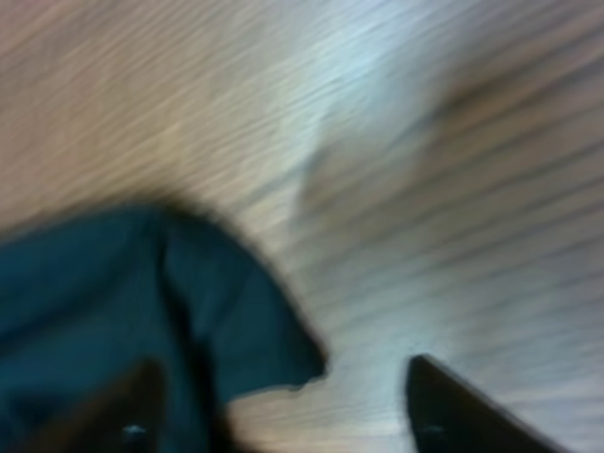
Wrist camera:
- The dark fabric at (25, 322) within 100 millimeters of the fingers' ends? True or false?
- false
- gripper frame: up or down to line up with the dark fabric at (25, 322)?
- down
